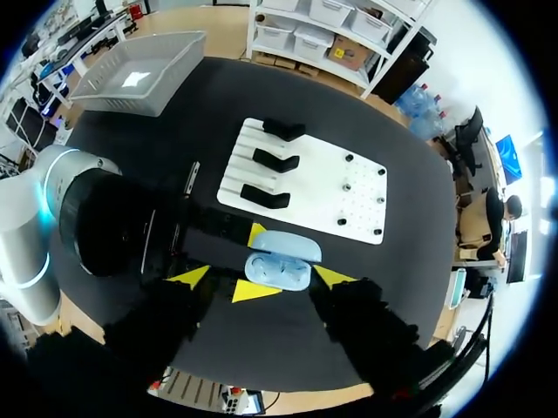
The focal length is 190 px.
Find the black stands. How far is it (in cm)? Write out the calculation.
Pixel: (266, 195)
Edges: (240, 192), (288, 203)
Size in pixels = sqrt((288 - 240)^2 + (203 - 192)^2) = 49 px
Physical size ≈ 6.5 cm
Depth = focal length * physical size / size in pixels = 190 * 6.5 / 49 = 25.2 cm
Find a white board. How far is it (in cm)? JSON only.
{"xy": [349, 187], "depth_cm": 28.9}
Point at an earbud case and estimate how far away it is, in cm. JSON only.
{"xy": [279, 261], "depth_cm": 12.3}
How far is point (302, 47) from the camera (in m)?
1.08
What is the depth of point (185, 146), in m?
0.28
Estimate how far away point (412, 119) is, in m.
1.38
